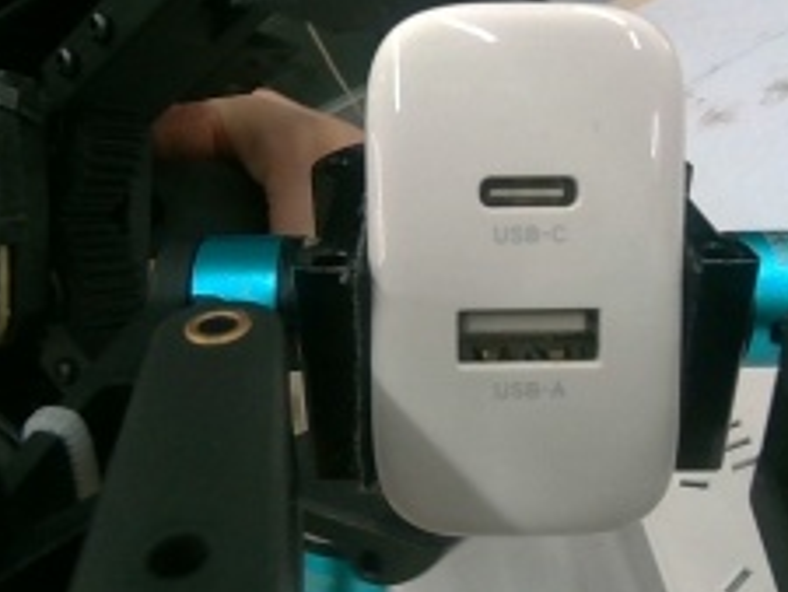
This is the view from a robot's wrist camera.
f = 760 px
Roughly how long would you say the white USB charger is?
6.1 cm
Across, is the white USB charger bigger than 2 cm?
Yes
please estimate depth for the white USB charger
8.7 cm
